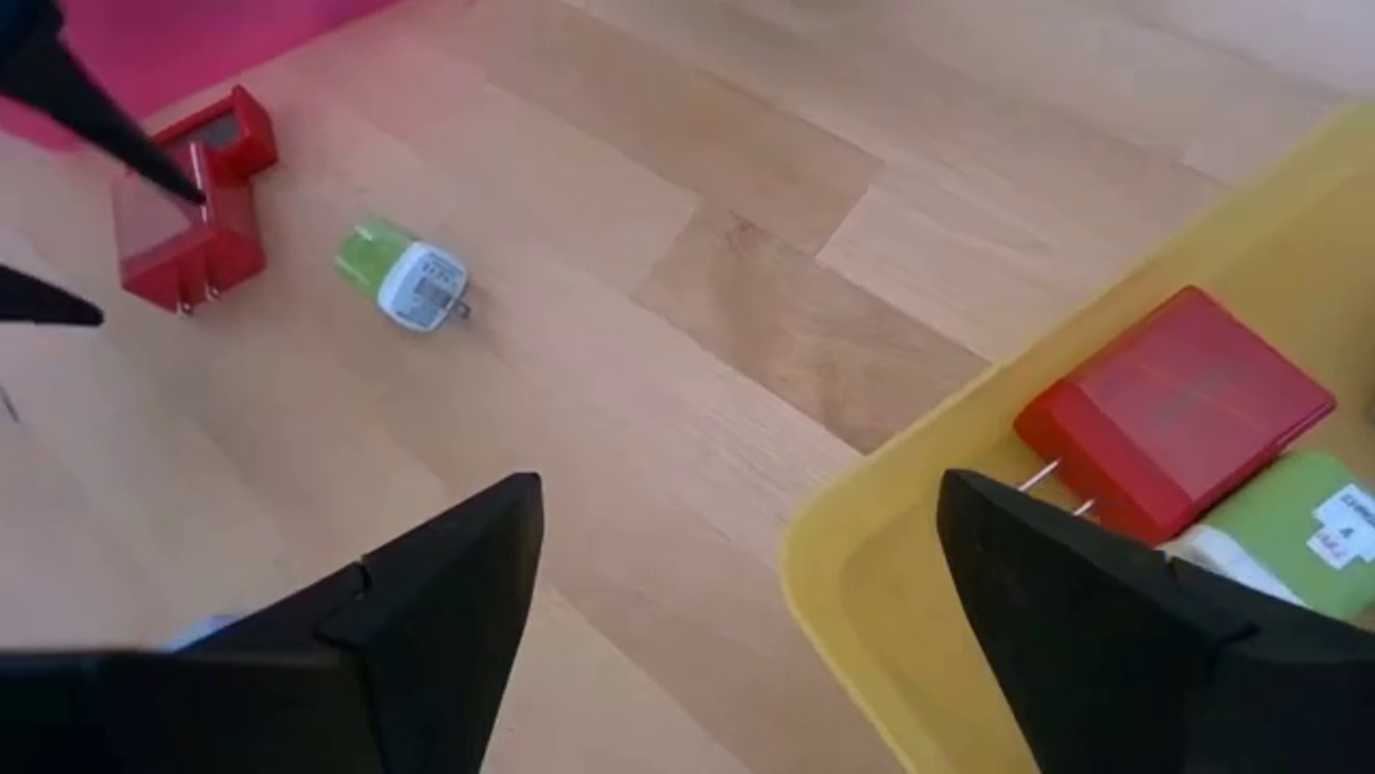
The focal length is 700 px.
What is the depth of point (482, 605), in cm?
8.2
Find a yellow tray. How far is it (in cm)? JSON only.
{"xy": [1277, 250], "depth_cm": 21.2}
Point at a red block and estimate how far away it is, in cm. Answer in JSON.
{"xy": [1176, 411], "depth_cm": 17.5}
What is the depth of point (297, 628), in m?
0.060
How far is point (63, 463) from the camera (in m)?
0.280
